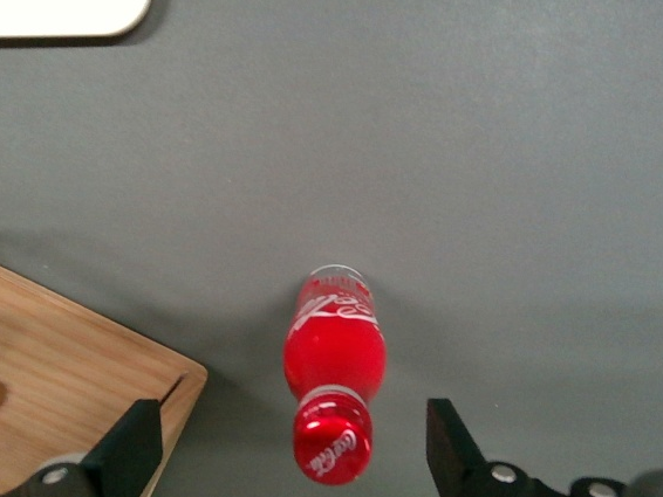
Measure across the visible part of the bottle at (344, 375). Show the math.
True span: about 4.6 cm
Edge pixels: (285, 375), (383, 375)
Span in the image = 383 - 285 = 98 px
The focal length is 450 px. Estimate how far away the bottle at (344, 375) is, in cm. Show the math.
Depth = focal length * true span / span in the image = 450 * 4.6 / 98 = 21.1 cm
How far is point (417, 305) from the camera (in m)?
0.338
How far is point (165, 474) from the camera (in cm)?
36.8
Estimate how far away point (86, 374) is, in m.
0.261
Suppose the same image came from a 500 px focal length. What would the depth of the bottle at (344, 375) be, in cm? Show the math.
Depth = focal length * true span / span in the image = 500 * 4.6 / 98 = 23.5 cm
